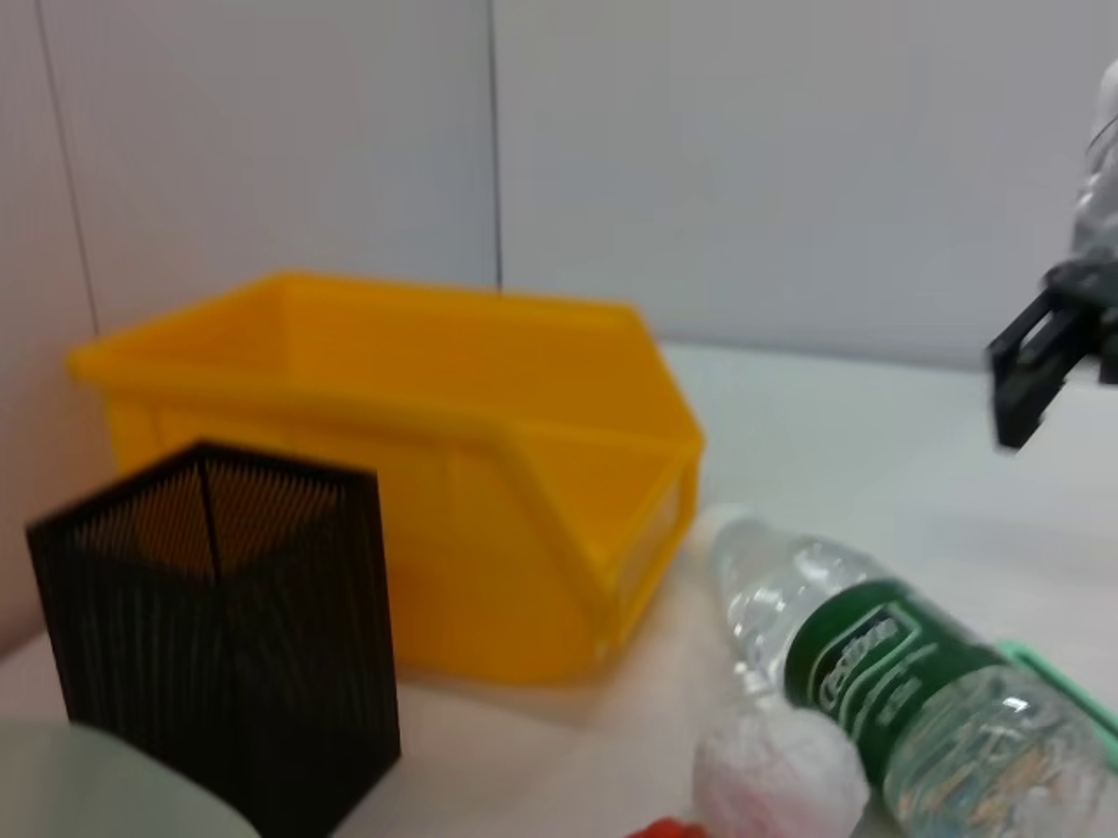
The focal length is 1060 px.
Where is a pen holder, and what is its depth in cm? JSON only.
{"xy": [219, 646], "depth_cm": 27.7}
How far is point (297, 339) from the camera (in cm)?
52.0
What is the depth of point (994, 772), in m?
0.298
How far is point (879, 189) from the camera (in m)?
0.731
